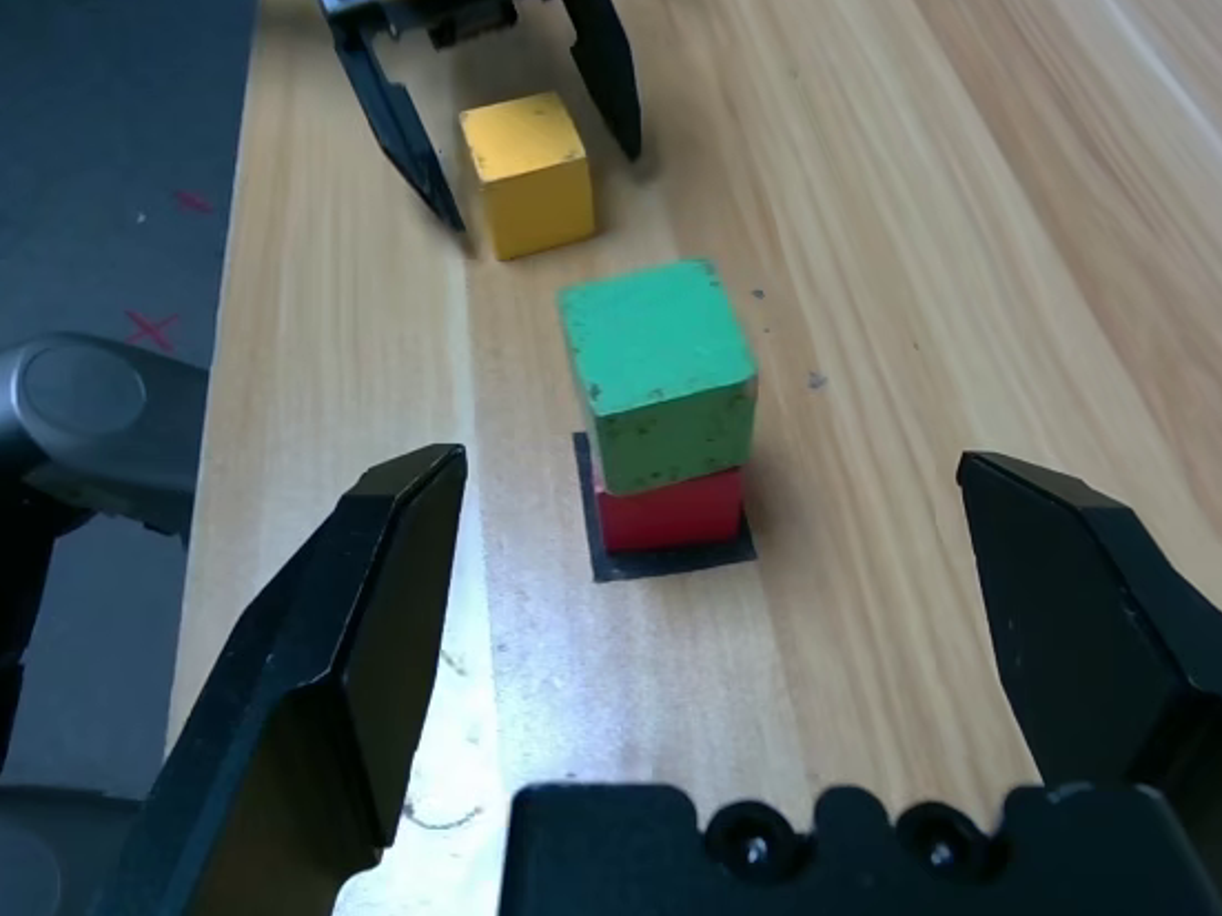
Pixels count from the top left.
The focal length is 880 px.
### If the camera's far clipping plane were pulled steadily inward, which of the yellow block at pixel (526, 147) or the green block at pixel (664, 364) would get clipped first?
The yellow block

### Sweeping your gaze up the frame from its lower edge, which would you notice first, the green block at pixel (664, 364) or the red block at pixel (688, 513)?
The red block

